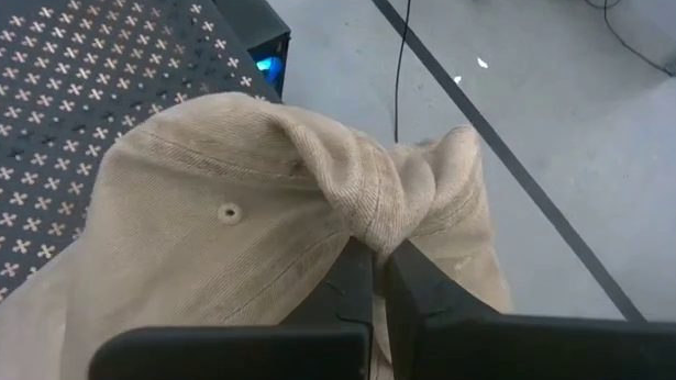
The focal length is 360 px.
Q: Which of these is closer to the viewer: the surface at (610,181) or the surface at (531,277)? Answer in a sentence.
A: It's the surface at (531,277).
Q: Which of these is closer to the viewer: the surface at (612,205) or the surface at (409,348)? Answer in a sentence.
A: It's the surface at (409,348).
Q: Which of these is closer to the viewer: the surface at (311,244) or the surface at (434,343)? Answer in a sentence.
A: It's the surface at (434,343).
